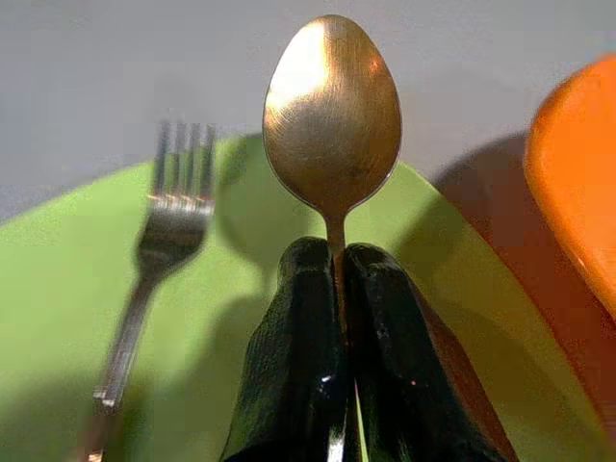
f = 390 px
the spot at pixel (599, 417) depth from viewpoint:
4 inches
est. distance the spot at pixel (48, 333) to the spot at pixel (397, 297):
4 inches
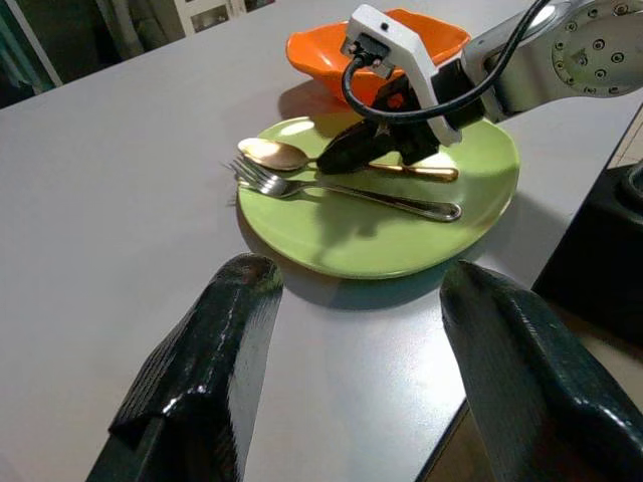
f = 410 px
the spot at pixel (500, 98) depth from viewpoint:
11 inches
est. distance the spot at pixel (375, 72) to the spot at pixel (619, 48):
5 inches
